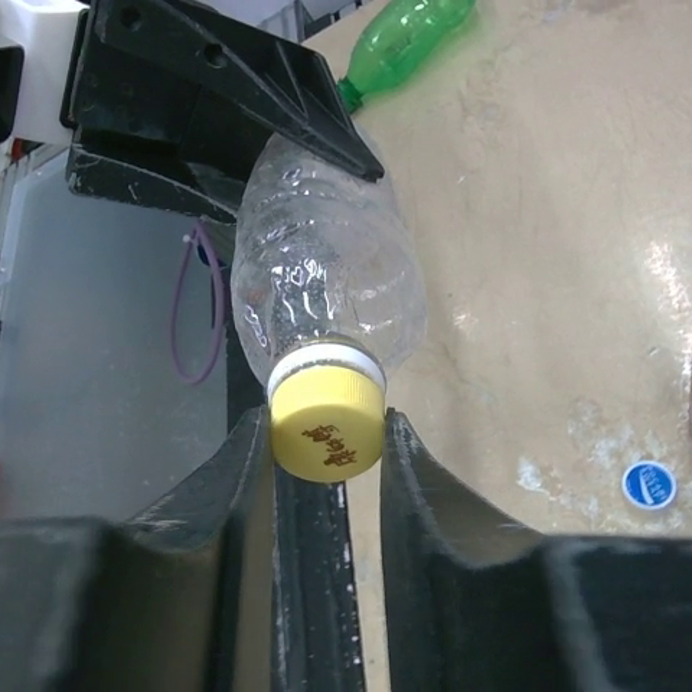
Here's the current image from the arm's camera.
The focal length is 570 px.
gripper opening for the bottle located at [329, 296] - 6.2 cm
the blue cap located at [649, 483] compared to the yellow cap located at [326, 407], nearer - The yellow cap
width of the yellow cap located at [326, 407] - 2.7 cm
